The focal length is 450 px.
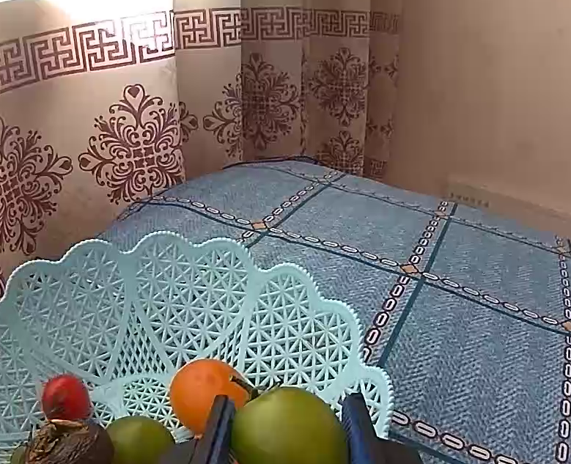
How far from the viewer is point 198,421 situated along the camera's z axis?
0.183 metres

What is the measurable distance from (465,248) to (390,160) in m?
0.913

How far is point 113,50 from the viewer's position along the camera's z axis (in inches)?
15.21

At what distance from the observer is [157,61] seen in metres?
0.408

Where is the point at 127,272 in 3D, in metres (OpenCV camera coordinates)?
(-0.091, 0.022, 0.248)

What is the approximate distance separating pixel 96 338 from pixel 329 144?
695 millimetres

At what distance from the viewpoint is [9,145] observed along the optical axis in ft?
1.234

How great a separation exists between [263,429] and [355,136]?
795 millimetres

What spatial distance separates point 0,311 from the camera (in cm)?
20.7

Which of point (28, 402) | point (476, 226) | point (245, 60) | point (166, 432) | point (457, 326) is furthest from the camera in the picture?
point (245, 60)

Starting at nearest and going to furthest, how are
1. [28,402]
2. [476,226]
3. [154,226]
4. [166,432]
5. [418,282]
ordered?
[166,432], [28,402], [418,282], [154,226], [476,226]

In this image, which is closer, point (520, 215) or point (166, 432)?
point (166, 432)

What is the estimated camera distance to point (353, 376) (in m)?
0.188

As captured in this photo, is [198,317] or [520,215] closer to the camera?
[198,317]

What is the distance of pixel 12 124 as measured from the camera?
1.225 feet

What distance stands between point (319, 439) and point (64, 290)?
19.1cm

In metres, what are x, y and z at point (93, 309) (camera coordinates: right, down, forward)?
(-0.110, 0.042, 0.240)

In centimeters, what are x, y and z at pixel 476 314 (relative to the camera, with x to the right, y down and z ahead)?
(12.9, 5.3, 28.2)

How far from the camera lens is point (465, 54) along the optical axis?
101.5 centimetres

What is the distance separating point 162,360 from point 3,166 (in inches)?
10.99

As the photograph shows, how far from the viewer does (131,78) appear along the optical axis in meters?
0.402

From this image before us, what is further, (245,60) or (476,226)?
(245,60)

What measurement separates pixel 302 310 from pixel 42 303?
145mm
